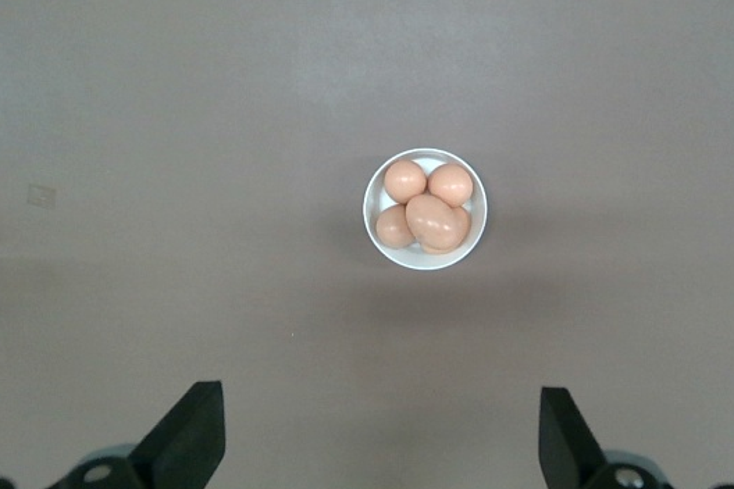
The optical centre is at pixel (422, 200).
Operator: Determine the vector, in cm, from the camera's origin to the egg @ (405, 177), with components along x right, y up, z backward.
Robot: [-1.6, 2.2, -50.5]
